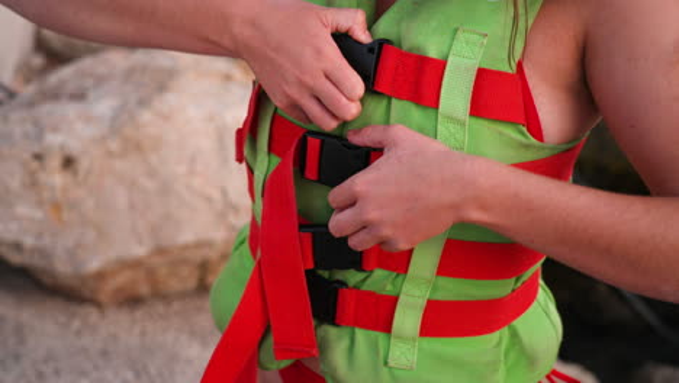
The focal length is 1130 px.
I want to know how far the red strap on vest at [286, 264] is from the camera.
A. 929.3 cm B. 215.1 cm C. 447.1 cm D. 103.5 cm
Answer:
D
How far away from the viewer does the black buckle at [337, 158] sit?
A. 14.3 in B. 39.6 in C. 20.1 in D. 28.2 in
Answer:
B
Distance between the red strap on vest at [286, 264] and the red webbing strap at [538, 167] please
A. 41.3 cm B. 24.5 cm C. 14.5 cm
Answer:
B
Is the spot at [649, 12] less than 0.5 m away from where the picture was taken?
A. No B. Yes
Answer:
A
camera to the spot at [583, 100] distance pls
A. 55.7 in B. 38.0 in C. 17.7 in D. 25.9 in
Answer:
B
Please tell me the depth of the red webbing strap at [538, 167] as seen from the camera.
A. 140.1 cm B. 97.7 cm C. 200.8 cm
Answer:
B
